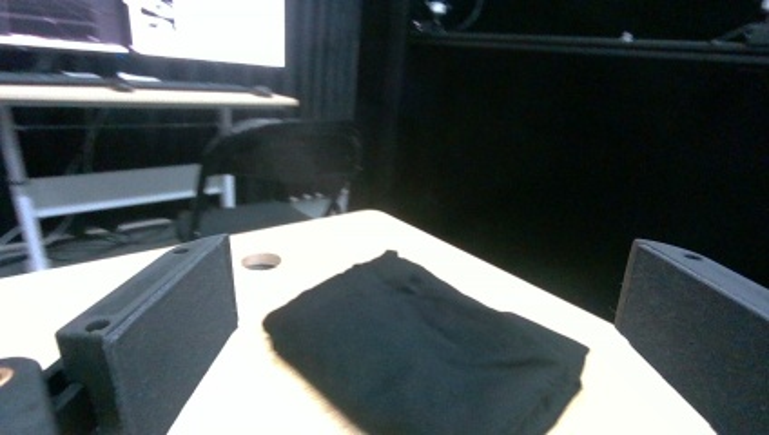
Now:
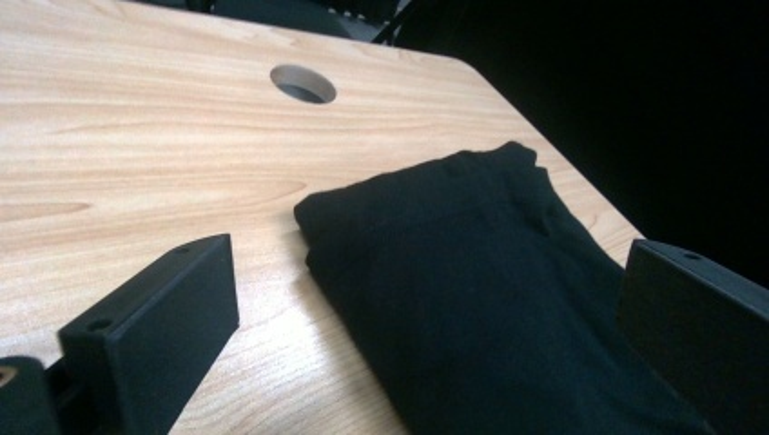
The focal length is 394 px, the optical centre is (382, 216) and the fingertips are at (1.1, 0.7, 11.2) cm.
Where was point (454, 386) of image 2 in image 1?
[345, 370]
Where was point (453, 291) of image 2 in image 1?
[342, 330]
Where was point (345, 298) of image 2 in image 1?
[291, 353]
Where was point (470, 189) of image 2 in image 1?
[353, 282]
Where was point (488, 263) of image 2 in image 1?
[365, 314]
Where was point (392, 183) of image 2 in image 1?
[310, 293]
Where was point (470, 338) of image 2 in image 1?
[352, 348]
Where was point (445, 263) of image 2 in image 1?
[338, 320]
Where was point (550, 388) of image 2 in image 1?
[402, 360]
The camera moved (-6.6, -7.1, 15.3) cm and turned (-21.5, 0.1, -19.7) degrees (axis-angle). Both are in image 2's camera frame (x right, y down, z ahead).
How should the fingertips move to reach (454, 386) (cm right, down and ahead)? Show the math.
Same point in image 1: (345, 370)
Lens distortion: small
Corrected for the turn = (345, 370) rotated by (21.5, -0.1, 19.7) degrees = (324, 198)
Shift in y = 198 - 386 = -188 px
Pixels from centre = 198 - 216 = -18 px
Depth = (focal length · move down - pixels from centre · move ahead) / shift = (394 · (-7.1) - (-18) · 15.3) / (-188) = (-2797.4 - (-275.4)) / (-188) = -2522 / (-188) = 13.4 cm
Right of the camera = (x - centre x) · depth / focal length = (454 - 382) · 13.4 / 394 = 2.4 cm
Down from the camera = (y - centre y) · depth / focal length = (386 - 216) · 13.4 / 394 = 5.8 cm
From the fingertips = (right, down, depth) - fingertips = (2.4, 5.8, 13.4) - (1.1, 0.7, 11.2) = (1.3, 5.1, 2.2) cm
Would closing now pinch that exact spot? no
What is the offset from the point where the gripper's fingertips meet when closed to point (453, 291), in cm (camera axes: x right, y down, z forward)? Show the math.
Same point in image 1: (342, 330)
Lens distortion: small
Corrected for the turn = (342, 330) rotated by (21.5, -0.1, 19.7) degrees = (332, 162)
Shift in y = 162 - 291 = -129 px
Pixels from centre = 162 - 216 = -54 px
Depth = (focal length · move down - pixels from centre · move ahead) / shift = (394 · (-7.1) - (-54) · 15.3) / (-129) = (-2797.4 - (-826.2)) / (-129) = -1971.2 / (-129) = 15.3 cm
Right of the camera = (x - centre x) · depth / focal length = (453 - 382) · 15.3 / 394 = 2.8 cm
Down from the camera = (y - centre y) · depth / focal length = (291 - 216) · 15.3 / 394 = 2.9 cm
From the fingertips = (right, down, depth) - fingertips = (2.8, 2.9, 15.3) - (1.1, 0.7, 11.2) = (1.7, 2.2, 4.1) cm
Would closing now pinch that exact spot? no
